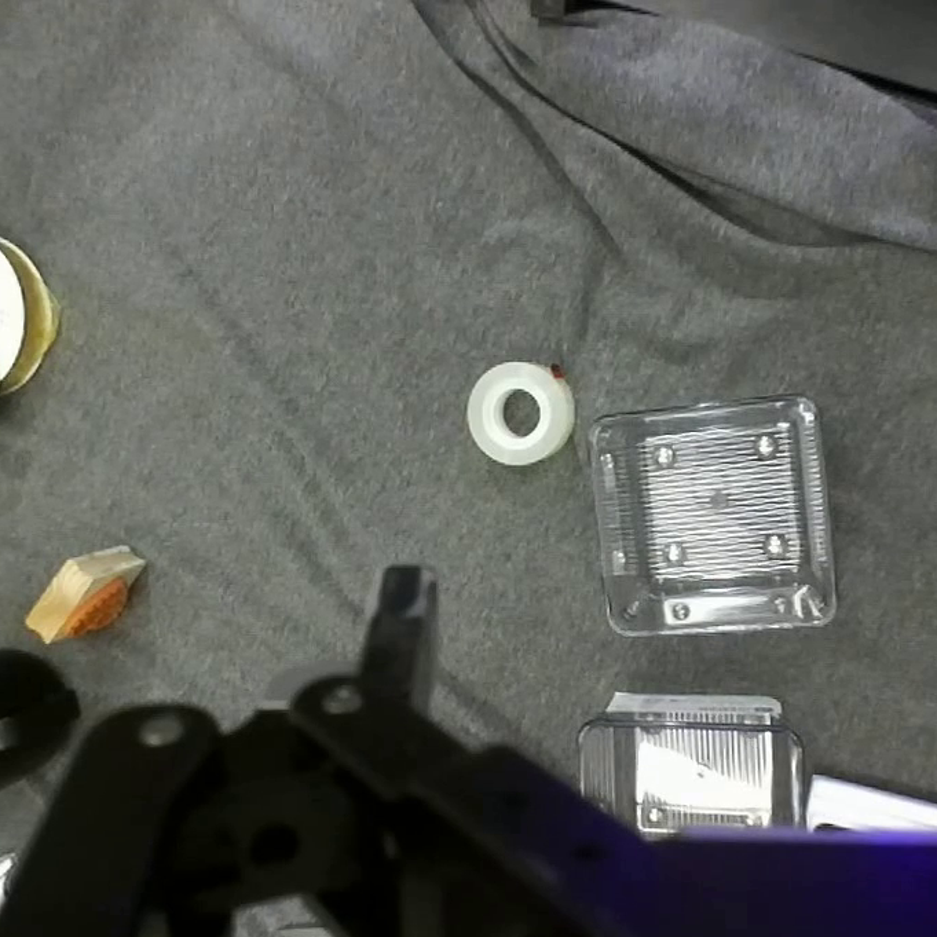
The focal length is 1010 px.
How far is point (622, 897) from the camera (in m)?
0.08
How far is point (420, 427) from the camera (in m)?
0.55
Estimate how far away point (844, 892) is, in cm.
8.9
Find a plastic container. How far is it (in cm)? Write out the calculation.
Position in the image: (707, 469)
Endpoints: (599, 531), (828, 508)
Size in pixels = √((828 − 599)² + (531 − 508)²) = 230 px
Real size ≈ 11.4 cm
Depth = focal length × real size / size in pixels = 1010 × 11.4 / 230 = 50.1 cm
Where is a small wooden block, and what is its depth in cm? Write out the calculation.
Position in the image: (83, 600)
Endpoints: (54, 641), (122, 546)
Size in pixels = √((122 − 54)² + (641 − 546)²) = 117 px
Real size ≈ 6.5 cm
Depth = focal length × real size / size in pixels = 1010 × 6.5 / 117 = 56.1 cm
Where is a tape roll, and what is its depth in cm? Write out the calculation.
Position in the image: (518, 376)
Endpoints: (467, 414), (574, 414)
Size in pixels = 574 − 467 = 107 px
Real size ≈ 5.6 cm
Depth = focal length × real size / size in pixels = 1010 × 5.6 / 107 = 52.9 cm
